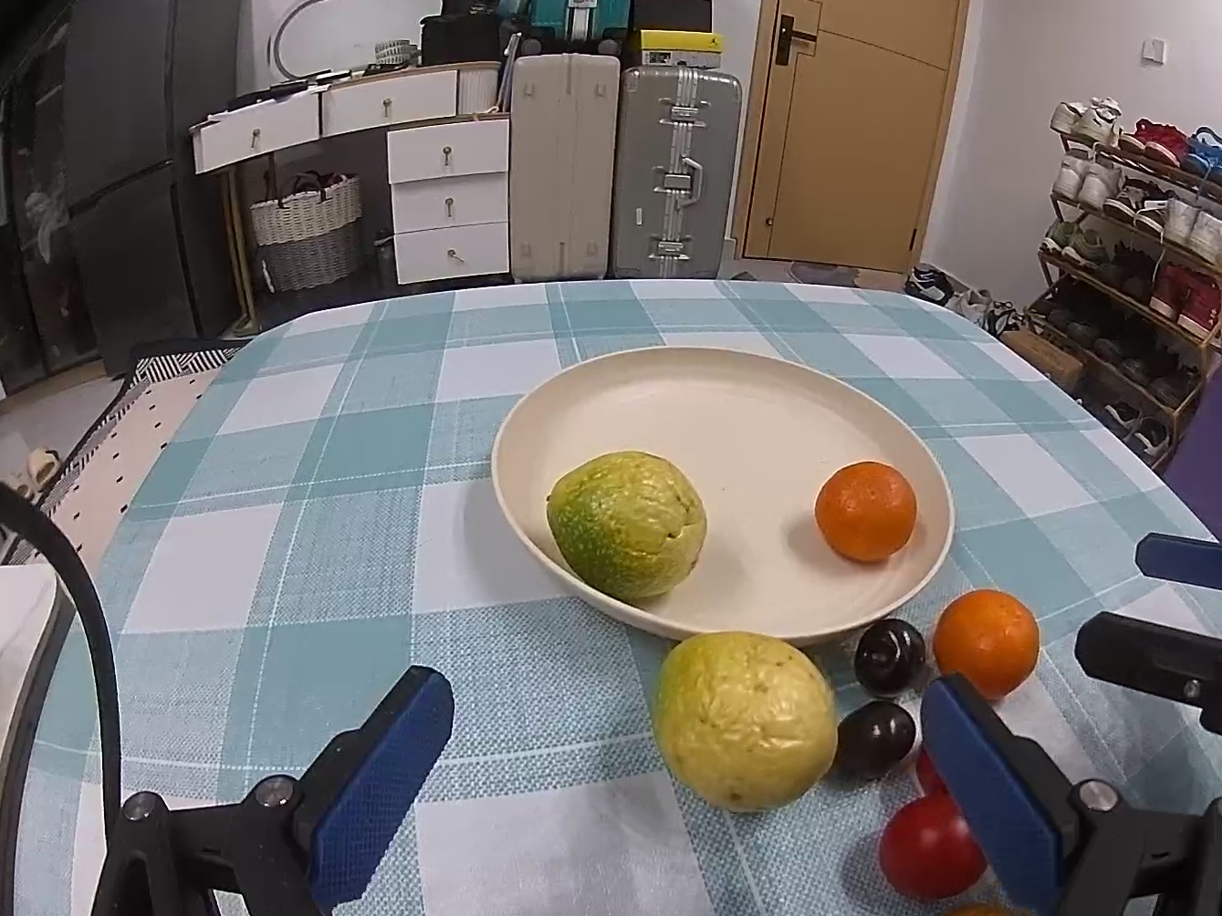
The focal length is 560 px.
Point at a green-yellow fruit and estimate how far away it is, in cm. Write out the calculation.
Pixel: (626, 523)
Edges: (593, 458), (665, 594)
Size in the image = sqrt((665 - 593)^2 + (594 - 458)^2) = 154 px
Actual size ≈ 5.8 cm
Depth = focal length * actual size / size in the image = 560 * 5.8 / 154 = 21.1 cm
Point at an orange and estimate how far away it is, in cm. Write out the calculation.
Pixel: (866, 511)
Edges: (830, 549), (903, 476)
Size in the image = sqrt((903 - 830)^2 + (549 - 476)^2) = 103 px
Actual size ≈ 4.8 cm
Depth = focal length * actual size / size in the image = 560 * 4.8 / 103 = 26.1 cm
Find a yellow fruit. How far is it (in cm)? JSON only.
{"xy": [747, 733], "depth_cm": 14.2}
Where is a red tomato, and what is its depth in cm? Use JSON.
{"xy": [930, 847], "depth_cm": 13.4}
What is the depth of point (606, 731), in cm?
18.9
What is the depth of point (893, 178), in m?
2.46
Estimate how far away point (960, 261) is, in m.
2.54
